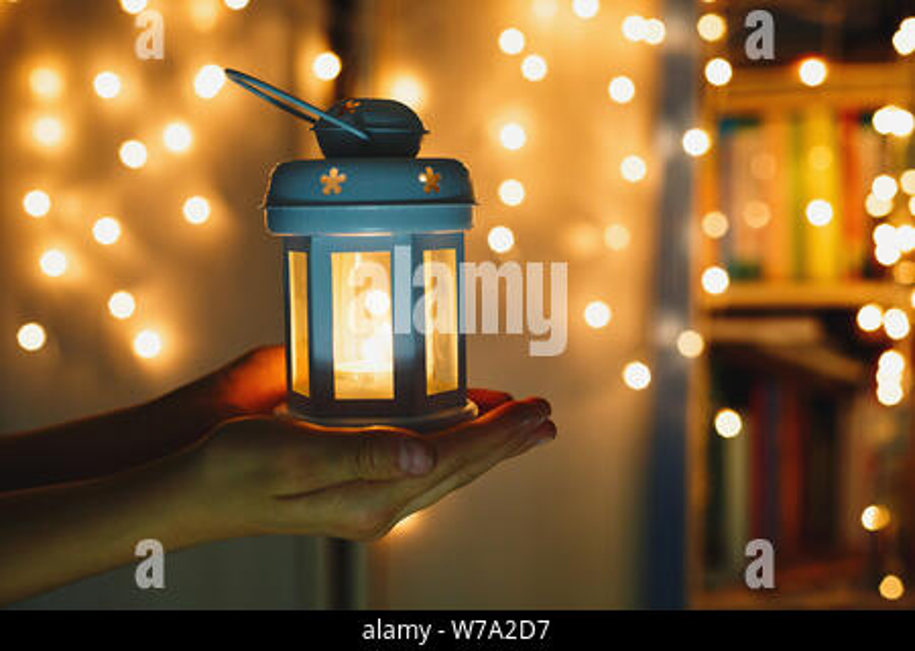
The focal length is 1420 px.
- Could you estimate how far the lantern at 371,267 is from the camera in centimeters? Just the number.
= 65.3
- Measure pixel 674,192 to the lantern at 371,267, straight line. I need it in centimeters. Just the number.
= 35.3
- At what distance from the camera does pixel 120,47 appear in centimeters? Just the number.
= 93.6
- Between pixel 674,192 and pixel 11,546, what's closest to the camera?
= pixel 11,546
